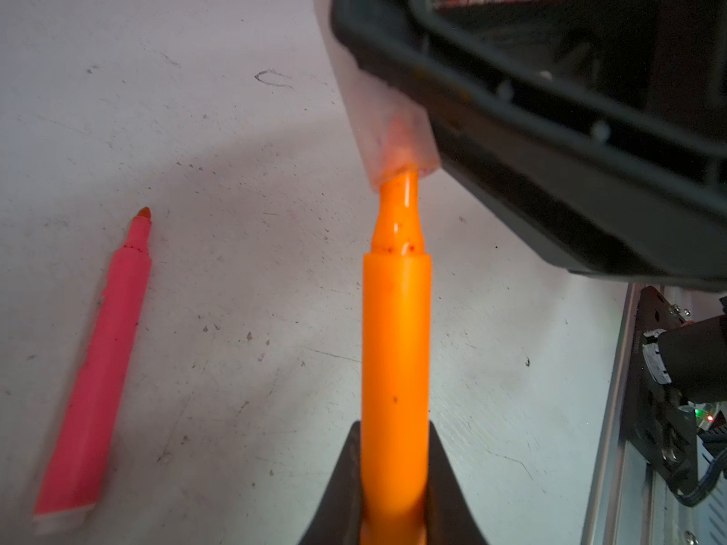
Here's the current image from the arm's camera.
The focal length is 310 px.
range to the surface at (133, 28): 224 mm
camera range to the uncapped pink pen: 127 mm
